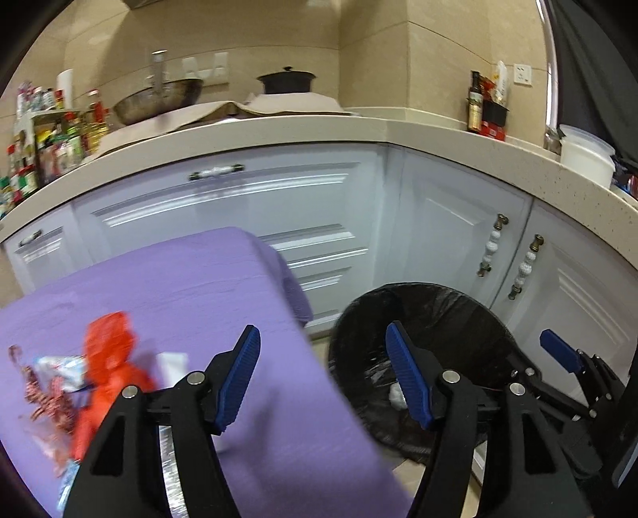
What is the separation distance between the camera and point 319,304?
2.590 feet

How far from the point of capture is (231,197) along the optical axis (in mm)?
499

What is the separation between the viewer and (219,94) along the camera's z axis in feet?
2.445

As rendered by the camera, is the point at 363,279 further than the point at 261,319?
Yes

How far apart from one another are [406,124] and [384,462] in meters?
0.567

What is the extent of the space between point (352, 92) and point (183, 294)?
984 millimetres

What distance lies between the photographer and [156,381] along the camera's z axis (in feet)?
0.491

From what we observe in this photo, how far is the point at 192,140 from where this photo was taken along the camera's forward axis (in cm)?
38.4

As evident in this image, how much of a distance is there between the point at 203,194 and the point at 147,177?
137 millimetres

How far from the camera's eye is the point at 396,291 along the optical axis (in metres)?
0.378

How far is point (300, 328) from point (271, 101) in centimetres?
60.2

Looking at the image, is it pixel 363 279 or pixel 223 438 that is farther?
pixel 363 279

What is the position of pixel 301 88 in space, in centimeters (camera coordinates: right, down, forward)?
(-6.7, -56.3, 61.4)

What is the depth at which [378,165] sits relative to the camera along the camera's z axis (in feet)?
1.921

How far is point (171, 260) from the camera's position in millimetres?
299

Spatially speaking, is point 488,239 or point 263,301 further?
point 488,239

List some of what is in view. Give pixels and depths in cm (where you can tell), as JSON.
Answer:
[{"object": "red wrapper", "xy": [110, 359]}, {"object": "silver packet", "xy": [60, 369]}, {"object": "counter", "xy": [319, 132], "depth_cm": 47.0}, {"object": "purple-covered table", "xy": [207, 287], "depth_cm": 25.4}, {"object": "bin", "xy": [431, 315], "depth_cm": 38.0}]

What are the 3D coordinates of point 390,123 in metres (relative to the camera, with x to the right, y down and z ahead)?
(0.162, -0.343, 0.494)
